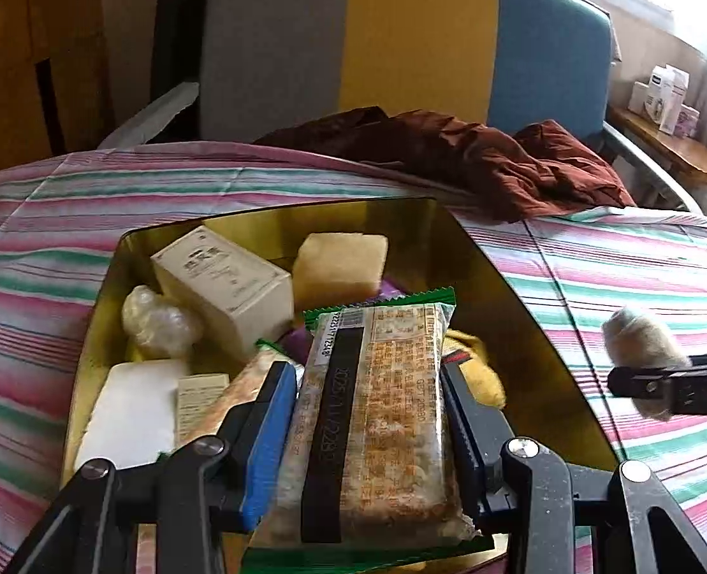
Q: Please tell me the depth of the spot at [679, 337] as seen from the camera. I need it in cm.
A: Roughly 30.6 centimetres.
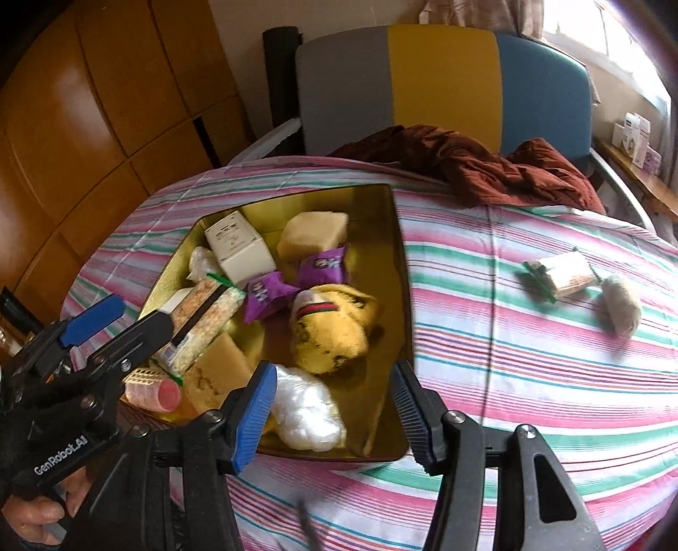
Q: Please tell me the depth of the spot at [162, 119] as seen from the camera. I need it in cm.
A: Roughly 72.2 centimetres.
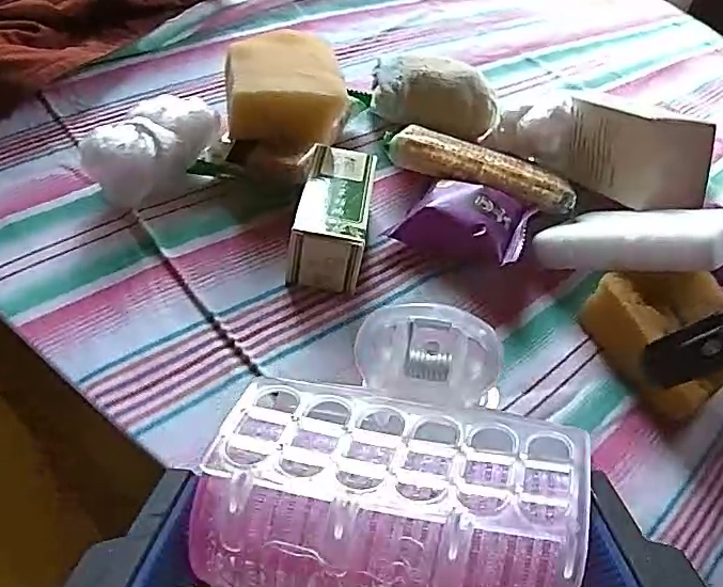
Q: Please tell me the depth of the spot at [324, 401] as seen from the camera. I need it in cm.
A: Roughly 12.1 centimetres.
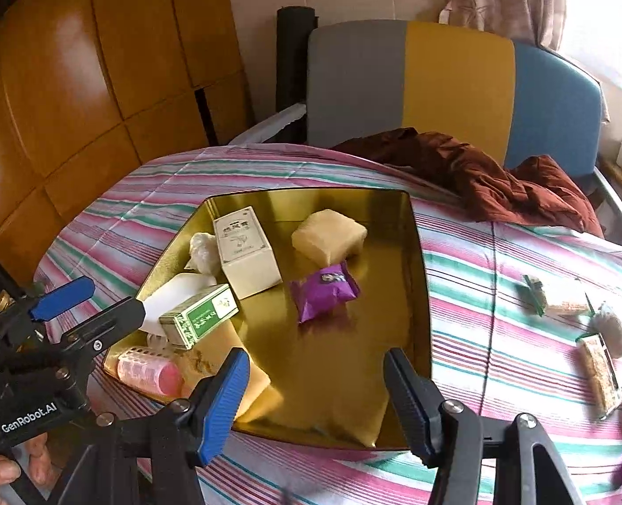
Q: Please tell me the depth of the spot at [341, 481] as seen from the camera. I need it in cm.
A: Roughly 14.4 centimetres.
